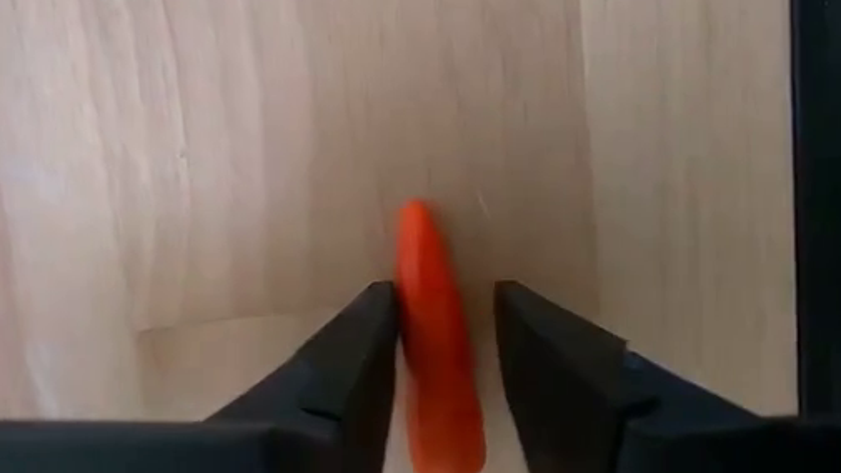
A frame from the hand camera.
Operator: Hit the black frame rail at <836, 165> from its right side, as seen in the image: would it move toward the picture's middle?
Robot: Yes.
Operator: If this photo were rotated 90 degrees counterclockwise, would the black frame rail at <836, 165> be below or above the slim orange carrot at <435, 357>?
Robot: Above.
